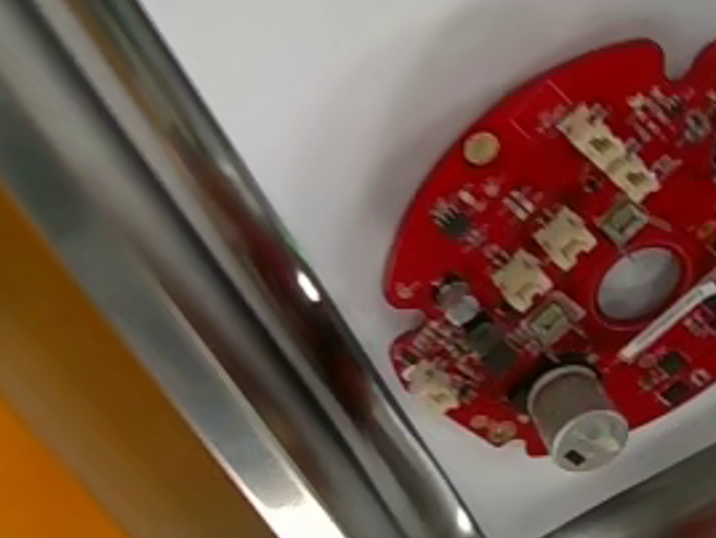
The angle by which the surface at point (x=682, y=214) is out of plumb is 78 degrees.
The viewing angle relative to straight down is 27 degrees.
